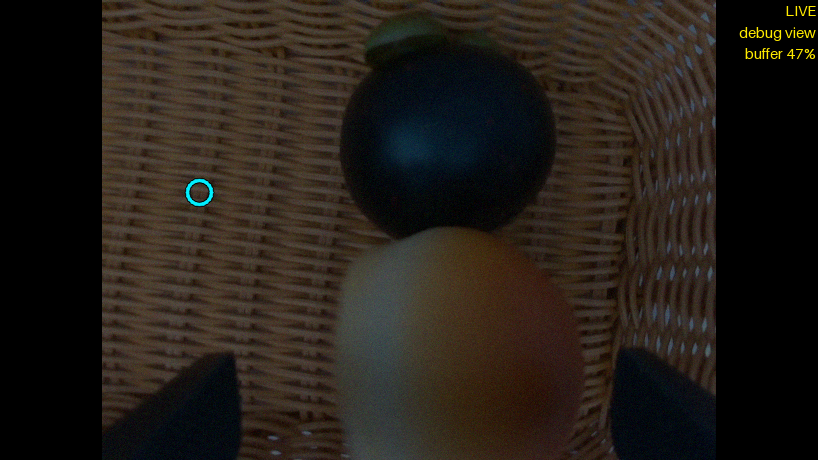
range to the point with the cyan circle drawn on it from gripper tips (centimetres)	13
